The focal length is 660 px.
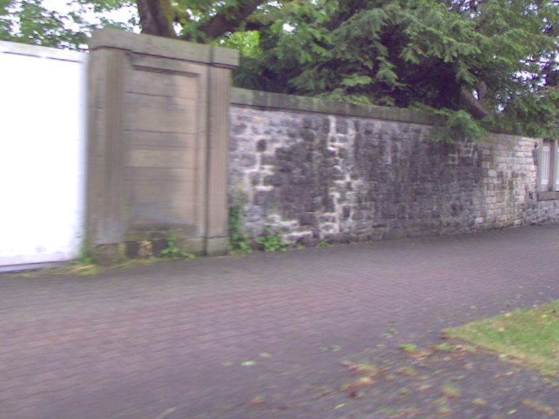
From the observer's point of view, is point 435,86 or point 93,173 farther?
point 435,86

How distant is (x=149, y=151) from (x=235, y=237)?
1.70m

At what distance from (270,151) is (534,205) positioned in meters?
8.55

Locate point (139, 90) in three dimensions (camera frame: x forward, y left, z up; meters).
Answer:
(7.25, 1.57, 1.29)

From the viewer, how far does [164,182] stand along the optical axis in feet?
24.7

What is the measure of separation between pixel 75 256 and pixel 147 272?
36.6 inches

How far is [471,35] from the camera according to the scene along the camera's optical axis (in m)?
12.0

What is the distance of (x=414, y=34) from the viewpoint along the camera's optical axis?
11.0 m

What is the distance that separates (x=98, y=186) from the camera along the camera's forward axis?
691cm

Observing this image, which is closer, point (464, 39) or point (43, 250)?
point (43, 250)

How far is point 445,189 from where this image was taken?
12.0 metres

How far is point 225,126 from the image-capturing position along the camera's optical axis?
7957mm

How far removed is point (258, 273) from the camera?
7.06 meters

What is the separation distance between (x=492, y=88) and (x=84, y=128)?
10.5 meters

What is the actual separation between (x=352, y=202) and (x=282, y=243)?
1604 mm

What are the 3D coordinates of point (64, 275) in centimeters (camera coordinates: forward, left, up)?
(662, 218, -64)

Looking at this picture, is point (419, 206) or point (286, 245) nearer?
point (286, 245)

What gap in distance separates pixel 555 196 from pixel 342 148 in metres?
8.33

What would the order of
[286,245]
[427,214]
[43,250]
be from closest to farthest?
[43,250] → [286,245] → [427,214]

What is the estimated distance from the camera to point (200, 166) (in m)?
7.83

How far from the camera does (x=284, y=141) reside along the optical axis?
8963 millimetres

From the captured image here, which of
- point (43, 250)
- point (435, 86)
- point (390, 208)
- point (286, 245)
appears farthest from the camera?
point (435, 86)

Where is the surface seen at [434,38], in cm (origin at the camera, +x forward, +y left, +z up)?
(1218, -287, 306)
